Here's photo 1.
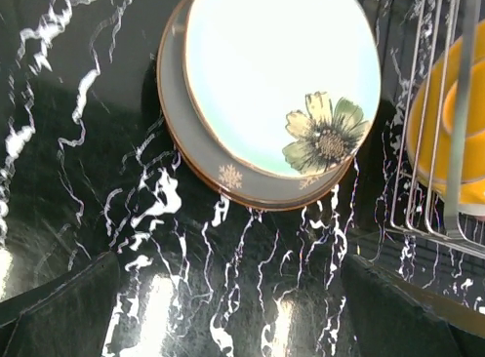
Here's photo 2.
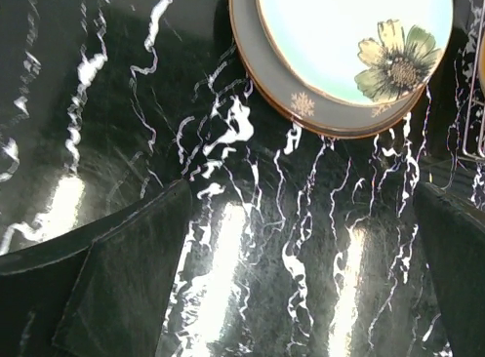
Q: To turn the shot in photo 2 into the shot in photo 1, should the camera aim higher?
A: Yes.
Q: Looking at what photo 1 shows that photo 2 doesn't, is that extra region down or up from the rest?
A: Up.
